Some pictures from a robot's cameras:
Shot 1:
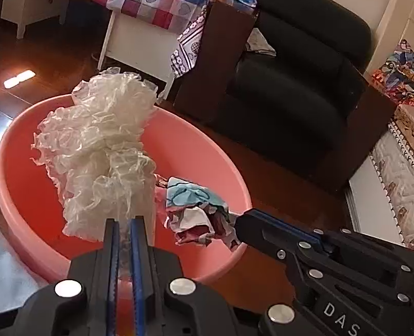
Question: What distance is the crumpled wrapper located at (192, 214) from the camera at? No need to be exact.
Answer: ~18 cm

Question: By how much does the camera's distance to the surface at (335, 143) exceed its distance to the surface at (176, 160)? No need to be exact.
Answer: ~98 cm

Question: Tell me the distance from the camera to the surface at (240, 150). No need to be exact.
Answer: ~141 cm

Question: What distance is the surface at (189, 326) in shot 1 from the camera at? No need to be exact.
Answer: ~7 cm

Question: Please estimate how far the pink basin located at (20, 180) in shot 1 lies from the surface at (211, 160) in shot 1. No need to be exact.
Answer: ~19 cm

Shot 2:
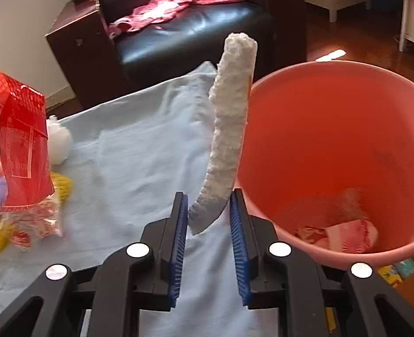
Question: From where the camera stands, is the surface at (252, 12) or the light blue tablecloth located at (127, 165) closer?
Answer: the light blue tablecloth located at (127, 165)

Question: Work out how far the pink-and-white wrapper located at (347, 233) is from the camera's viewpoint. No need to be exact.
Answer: ~30 cm

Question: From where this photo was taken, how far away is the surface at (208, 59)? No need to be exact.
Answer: ~84 cm

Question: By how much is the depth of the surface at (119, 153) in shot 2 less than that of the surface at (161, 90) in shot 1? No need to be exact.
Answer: 121 cm

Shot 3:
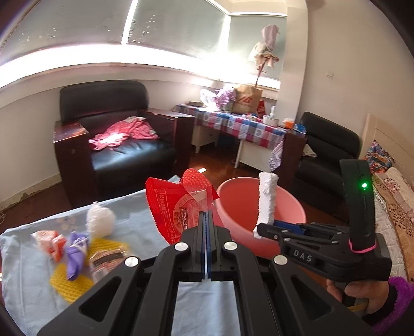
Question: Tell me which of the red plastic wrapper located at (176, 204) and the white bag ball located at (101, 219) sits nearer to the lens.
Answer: the red plastic wrapper

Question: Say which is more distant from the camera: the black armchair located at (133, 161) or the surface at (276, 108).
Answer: the surface at (276, 108)

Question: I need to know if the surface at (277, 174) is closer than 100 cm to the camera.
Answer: nope

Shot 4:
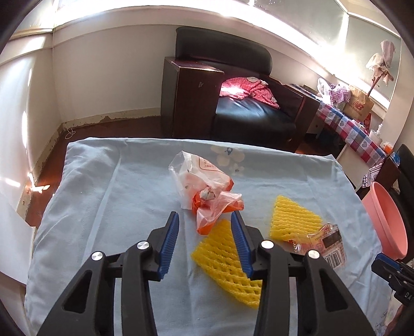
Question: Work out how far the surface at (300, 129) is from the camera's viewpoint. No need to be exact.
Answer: ~89 cm

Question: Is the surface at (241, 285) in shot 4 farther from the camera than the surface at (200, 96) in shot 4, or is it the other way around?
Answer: the surface at (200, 96) in shot 4

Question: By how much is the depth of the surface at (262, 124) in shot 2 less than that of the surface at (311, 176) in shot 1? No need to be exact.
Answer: 119 cm

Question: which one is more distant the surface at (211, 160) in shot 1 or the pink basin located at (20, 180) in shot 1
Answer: the surface at (211, 160) in shot 1

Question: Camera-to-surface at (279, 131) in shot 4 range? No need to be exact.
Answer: ~81 cm

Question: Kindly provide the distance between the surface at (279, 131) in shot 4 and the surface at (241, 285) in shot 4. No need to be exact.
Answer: ~88 cm

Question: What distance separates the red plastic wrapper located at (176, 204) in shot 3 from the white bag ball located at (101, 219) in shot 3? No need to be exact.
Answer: ~18 cm

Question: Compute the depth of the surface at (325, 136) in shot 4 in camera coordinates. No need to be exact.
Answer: ~162 cm

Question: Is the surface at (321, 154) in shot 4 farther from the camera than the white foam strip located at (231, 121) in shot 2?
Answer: yep

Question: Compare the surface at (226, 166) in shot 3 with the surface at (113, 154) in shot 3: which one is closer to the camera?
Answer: the surface at (113, 154) in shot 3

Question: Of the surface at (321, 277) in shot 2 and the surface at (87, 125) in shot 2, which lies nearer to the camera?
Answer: the surface at (321, 277) in shot 2

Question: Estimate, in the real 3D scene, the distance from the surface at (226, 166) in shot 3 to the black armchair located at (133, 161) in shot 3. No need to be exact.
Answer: ~108 cm

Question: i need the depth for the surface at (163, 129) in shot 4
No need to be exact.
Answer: ~100 cm

